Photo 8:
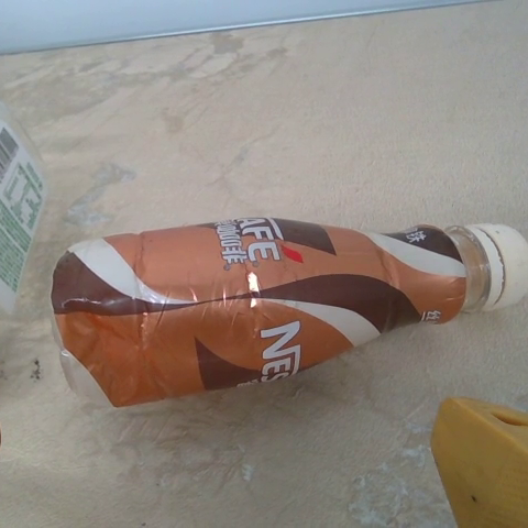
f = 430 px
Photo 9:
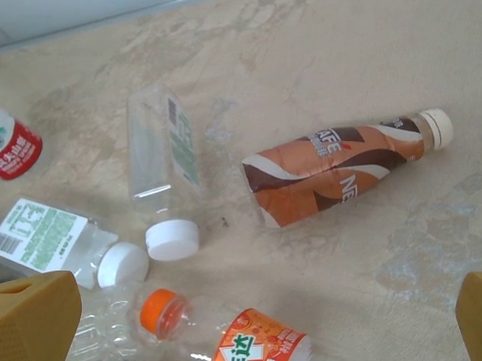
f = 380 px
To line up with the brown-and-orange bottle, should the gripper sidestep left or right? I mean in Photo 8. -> left
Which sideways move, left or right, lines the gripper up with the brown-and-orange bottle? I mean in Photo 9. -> right
